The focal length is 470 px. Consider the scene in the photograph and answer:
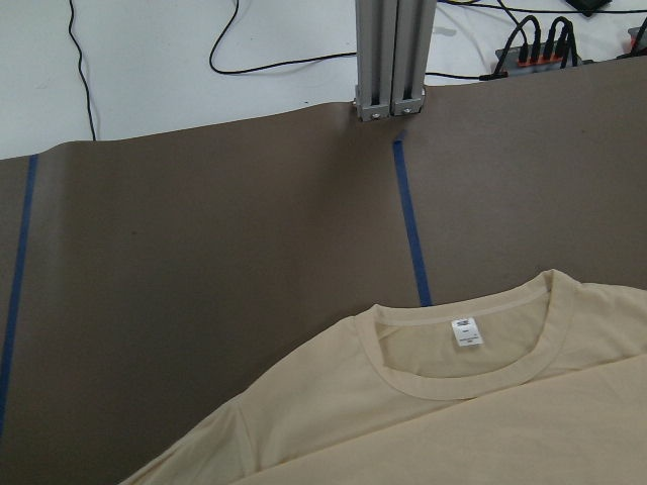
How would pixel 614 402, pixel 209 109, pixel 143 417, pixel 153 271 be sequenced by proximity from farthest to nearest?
pixel 209 109, pixel 153 271, pixel 143 417, pixel 614 402

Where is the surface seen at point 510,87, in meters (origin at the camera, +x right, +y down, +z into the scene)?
(0.196, -0.162, 0.493)

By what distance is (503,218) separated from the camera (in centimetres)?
44.3

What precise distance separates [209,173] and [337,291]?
0.19m

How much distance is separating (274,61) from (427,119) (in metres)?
0.29

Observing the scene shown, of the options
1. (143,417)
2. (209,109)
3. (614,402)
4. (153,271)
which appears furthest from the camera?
(209,109)

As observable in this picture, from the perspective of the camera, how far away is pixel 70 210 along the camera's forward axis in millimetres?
492

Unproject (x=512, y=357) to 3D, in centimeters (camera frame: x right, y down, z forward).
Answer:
(16.0, 9.9, 39.9)

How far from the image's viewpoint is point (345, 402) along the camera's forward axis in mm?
399

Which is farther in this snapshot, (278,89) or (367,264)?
(278,89)

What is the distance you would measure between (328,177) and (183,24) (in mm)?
417

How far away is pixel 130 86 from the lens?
2.230 ft

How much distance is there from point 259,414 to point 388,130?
30.4cm

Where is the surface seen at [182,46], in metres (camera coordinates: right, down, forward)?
(-0.212, -0.290, 0.697)

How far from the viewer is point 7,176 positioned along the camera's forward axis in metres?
0.51

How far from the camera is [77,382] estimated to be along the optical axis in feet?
1.40

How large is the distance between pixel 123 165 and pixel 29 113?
294mm

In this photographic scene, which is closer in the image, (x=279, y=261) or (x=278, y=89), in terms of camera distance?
(x=279, y=261)

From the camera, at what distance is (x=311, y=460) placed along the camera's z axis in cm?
38.5

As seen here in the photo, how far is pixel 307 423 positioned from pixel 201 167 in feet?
0.92

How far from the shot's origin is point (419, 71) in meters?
0.43

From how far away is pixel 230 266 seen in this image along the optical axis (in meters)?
0.45
